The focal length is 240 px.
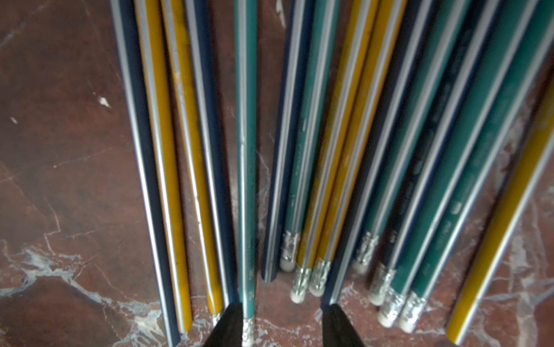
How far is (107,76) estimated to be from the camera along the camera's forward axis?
0.09 meters

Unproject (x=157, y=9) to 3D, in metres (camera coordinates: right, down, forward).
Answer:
(-0.039, -0.049, 0.079)

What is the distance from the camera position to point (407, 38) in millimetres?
71

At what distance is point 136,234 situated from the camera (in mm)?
117

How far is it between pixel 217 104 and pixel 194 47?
1.9cm

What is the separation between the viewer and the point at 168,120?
9.1 cm

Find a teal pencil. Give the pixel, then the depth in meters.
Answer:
(246, 146), 0.089 meters

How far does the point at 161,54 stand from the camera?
3.28 inches

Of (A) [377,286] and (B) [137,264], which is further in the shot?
(B) [137,264]

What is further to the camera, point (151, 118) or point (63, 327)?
point (63, 327)

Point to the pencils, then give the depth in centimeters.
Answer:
[310, 145], 8.5 centimeters

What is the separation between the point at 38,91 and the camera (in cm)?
9.9

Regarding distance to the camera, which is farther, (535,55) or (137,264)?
(137,264)

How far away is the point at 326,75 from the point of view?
7.8cm

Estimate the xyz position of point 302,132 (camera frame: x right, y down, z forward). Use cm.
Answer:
(0.9, -1.3, 8.4)

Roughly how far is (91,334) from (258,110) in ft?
0.54

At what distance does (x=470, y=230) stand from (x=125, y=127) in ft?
0.47

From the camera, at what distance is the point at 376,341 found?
12.0cm

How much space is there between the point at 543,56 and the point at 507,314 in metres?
0.10
